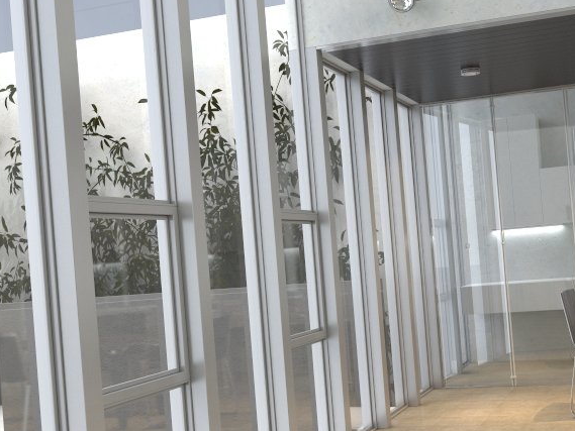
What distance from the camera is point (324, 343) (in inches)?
230

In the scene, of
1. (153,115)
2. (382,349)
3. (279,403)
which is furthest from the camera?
(382,349)

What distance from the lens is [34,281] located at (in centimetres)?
330

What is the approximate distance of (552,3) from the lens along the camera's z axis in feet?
17.5

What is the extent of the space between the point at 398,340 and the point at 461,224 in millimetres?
1423

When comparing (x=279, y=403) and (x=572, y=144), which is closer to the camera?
(x=279, y=403)

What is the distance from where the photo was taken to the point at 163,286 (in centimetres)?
410

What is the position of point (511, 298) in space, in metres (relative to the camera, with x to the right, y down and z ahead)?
(2.06, 0.76, 8.07)

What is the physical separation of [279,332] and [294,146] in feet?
4.31

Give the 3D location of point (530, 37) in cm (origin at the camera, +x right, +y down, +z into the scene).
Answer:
(165, -121, 601)

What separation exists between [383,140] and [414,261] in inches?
50.9

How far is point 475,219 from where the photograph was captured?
8.23 m

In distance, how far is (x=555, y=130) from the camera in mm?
7986

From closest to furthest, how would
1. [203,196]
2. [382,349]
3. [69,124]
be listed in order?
[69,124]
[203,196]
[382,349]

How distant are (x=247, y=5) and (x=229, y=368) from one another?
2024 mm

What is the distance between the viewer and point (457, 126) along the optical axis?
8.32m

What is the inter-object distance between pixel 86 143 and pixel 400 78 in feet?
12.9

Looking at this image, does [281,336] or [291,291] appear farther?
[291,291]

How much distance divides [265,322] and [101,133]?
1.68 m

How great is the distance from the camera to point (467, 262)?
8.26 meters

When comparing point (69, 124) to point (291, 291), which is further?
point (291, 291)

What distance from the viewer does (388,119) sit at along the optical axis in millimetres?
7615

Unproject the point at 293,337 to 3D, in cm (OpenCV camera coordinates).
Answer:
(4, 74, 541)
